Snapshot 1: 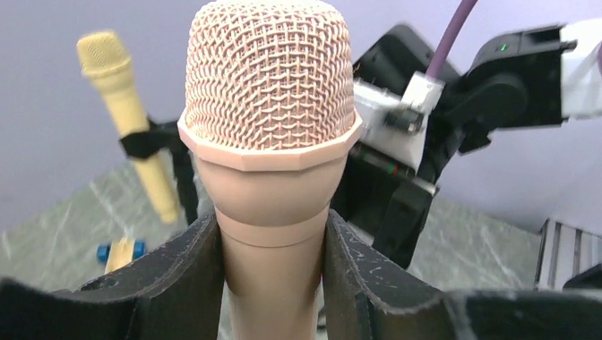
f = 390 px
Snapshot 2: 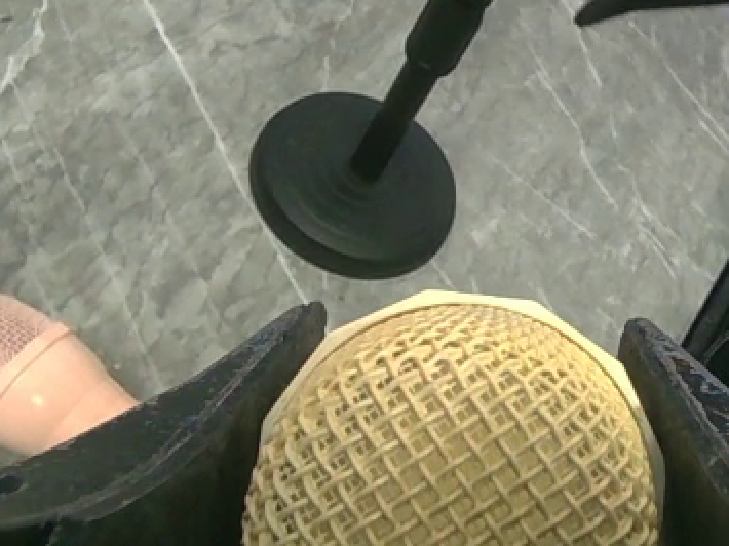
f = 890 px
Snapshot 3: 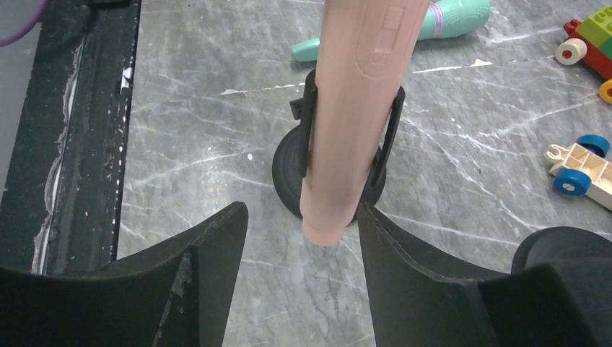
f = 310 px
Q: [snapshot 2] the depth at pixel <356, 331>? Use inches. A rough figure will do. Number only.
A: 4
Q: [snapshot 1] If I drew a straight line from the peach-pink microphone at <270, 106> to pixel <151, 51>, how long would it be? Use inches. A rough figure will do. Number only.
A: 27
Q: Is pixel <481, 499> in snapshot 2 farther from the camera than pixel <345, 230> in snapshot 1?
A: no
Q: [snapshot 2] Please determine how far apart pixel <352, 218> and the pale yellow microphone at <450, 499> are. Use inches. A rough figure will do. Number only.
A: 14
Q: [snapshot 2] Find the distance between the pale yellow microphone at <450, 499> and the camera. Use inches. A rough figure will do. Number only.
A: 4
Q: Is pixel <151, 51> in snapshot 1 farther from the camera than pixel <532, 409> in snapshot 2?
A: yes
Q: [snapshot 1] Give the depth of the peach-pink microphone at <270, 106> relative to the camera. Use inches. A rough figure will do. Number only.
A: 4
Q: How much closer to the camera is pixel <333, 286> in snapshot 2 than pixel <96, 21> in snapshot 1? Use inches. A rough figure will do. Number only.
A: 6
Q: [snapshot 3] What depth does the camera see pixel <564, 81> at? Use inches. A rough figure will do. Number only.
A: 14
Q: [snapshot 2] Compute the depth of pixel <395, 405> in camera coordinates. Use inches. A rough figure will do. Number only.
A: 4
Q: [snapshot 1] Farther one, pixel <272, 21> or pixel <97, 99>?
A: pixel <97, 99>
